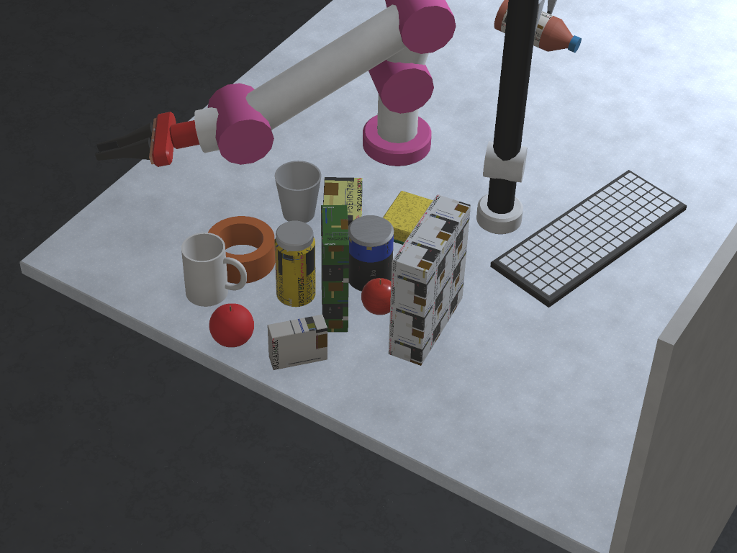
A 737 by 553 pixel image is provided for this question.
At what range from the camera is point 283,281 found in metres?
2.269

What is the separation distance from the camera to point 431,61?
2803 millimetres

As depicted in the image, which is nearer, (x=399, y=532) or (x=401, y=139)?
(x=401, y=139)

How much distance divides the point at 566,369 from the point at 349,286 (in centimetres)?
38.1

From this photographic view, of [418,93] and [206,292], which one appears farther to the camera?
[418,93]

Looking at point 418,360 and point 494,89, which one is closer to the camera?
point 418,360

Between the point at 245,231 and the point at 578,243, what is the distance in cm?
55.9

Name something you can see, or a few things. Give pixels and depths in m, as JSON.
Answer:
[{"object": "jar", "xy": [295, 263], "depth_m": 2.236}, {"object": "mug", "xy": [208, 269], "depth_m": 2.252}]

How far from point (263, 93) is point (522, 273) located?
52.5cm

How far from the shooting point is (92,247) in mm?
2403

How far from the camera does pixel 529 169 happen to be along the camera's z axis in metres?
2.570

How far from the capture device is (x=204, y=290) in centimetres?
228.2

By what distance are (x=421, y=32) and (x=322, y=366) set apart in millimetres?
593

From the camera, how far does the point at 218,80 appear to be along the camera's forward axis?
158.16 inches

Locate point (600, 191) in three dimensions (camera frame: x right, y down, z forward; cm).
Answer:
(40.6, -14.8, 250.8)

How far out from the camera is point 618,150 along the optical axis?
261.3cm

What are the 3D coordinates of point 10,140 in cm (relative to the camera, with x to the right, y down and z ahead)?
(-95.0, -36.0, 380.7)

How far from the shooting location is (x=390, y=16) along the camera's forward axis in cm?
239.3
